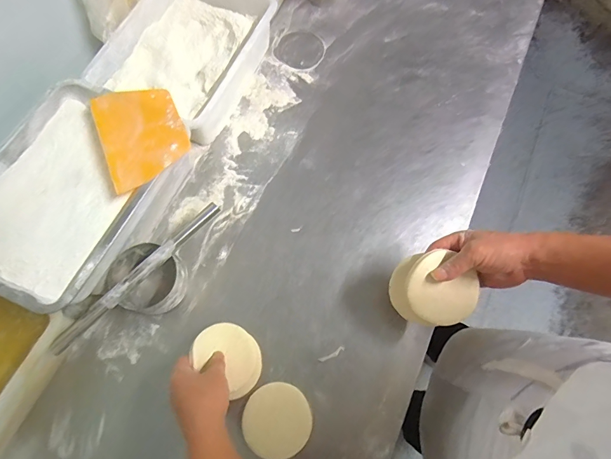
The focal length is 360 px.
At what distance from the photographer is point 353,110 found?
73.4cm

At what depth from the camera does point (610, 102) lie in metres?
1.735

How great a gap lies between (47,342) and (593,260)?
2.350ft

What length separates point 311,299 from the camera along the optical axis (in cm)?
61.1

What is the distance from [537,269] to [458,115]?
403 mm

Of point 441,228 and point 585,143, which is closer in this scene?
point 441,228

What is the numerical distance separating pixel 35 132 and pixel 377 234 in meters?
0.620

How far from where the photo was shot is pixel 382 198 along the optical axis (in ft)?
2.244

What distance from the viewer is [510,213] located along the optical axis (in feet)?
5.203

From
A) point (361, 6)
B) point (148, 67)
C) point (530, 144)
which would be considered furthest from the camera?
point (530, 144)

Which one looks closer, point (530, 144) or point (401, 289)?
point (401, 289)

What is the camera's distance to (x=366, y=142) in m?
0.721

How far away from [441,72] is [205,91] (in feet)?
1.624

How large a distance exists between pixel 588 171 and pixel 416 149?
1.416 m

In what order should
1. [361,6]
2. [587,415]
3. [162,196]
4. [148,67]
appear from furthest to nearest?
[361,6]
[148,67]
[162,196]
[587,415]

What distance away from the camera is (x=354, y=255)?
643 mm

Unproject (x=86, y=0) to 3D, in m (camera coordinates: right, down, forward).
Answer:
(-0.401, -0.419, 0.662)

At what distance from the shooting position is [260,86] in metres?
0.772

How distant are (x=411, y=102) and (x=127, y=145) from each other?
0.545 metres

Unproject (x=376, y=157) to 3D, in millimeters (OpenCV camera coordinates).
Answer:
(140, -142, 712)

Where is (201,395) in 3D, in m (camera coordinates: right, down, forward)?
(-0.127, 0.202, 0.442)

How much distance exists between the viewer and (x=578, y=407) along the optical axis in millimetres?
310

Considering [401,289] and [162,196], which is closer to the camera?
[401,289]
